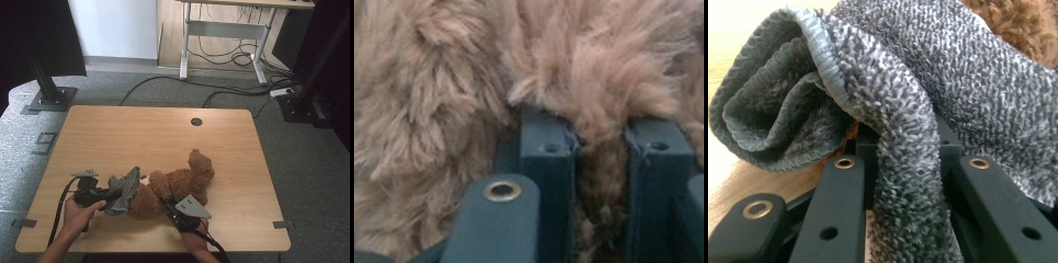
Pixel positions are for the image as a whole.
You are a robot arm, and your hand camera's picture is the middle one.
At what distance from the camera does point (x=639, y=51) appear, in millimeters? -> 93
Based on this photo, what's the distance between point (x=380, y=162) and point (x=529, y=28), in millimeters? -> 42
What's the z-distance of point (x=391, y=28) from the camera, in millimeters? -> 106
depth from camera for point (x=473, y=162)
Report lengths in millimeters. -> 102
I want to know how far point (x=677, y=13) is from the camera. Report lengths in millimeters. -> 97
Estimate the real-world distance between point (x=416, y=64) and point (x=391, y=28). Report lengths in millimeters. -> 12
